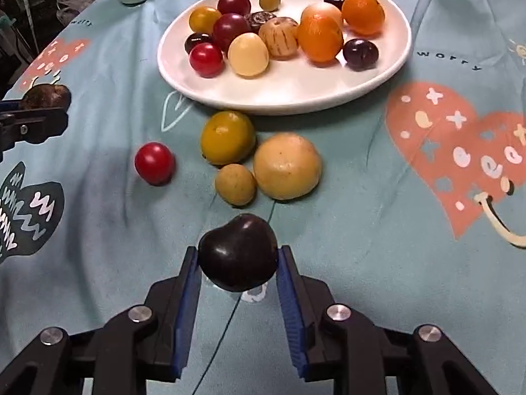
Work out which of the yellow-orange fruit at (226, 136) and the dark plum is closer to the camera.
dark plum
How long would a straight line from the pale round fruit at (287, 166) to the red tomato at (155, 162) be? Use cm. Number only.
10.1
How far into the scene is the pale round fruit at (287, 166), counting from the camera? Use cm. Number only.
19.0
Let me know the depth of the counter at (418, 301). Use cm. Number only.
15.1
i need the depth for the white plate
Use cm. Number only.
22.1
